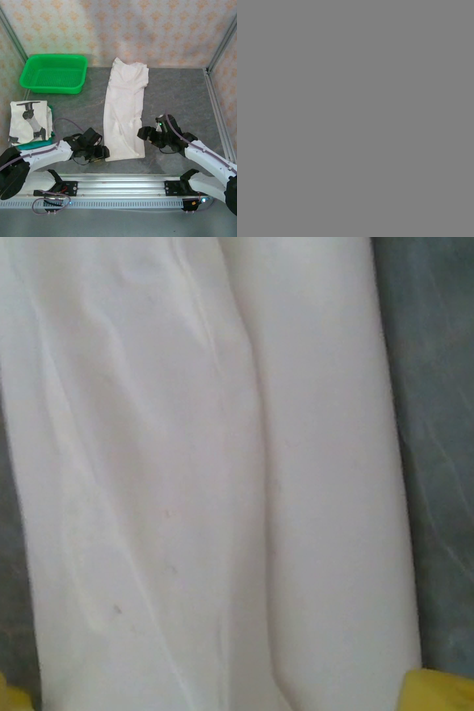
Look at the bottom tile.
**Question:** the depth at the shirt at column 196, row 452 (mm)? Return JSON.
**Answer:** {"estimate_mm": 195}

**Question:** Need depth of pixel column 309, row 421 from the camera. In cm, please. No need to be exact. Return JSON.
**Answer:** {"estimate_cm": 17}

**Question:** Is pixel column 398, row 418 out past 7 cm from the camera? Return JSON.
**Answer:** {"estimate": true}

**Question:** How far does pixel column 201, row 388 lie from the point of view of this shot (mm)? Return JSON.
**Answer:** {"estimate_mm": 192}

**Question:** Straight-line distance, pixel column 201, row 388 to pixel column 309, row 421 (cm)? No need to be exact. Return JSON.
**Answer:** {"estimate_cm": 5}

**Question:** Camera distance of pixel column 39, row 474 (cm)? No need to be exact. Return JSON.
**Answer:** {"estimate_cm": 26}

